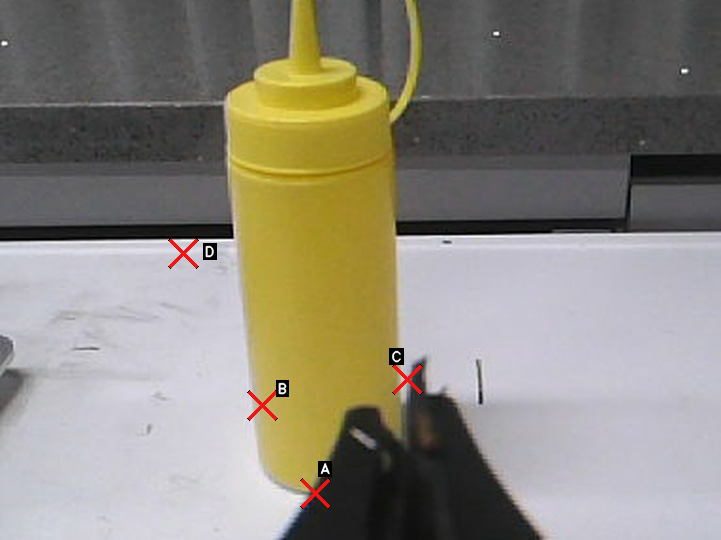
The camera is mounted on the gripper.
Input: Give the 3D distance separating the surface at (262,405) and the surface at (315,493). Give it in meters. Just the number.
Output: 0.288
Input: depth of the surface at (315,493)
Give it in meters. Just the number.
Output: 0.092
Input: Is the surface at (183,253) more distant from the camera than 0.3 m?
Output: yes
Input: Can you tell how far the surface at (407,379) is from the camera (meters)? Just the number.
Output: 0.452
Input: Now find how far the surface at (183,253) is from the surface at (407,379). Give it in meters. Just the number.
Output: 0.210
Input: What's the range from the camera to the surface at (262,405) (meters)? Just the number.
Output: 0.376
